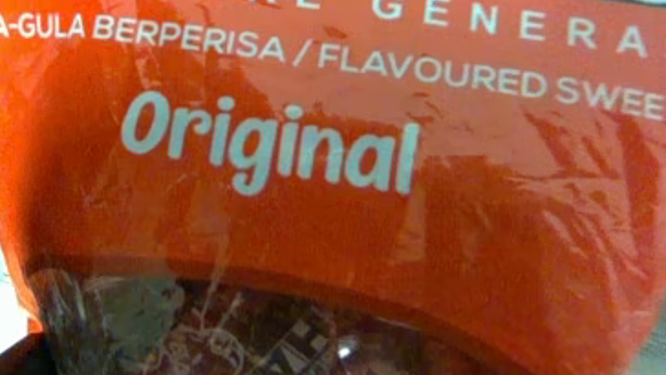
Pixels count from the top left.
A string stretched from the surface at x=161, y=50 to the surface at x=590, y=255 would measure 5.6 cm.
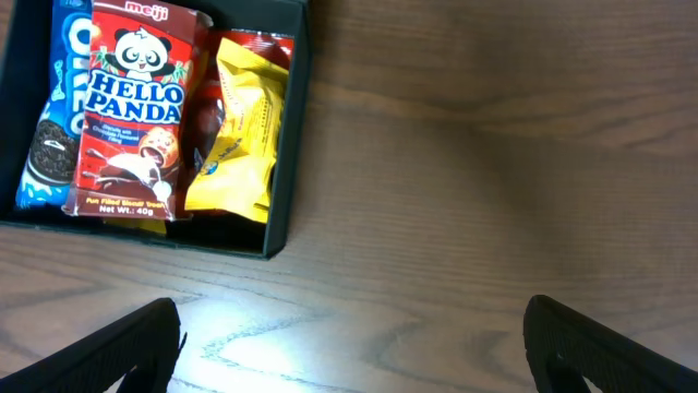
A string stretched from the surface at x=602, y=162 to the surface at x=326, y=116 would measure 25.9 cm.
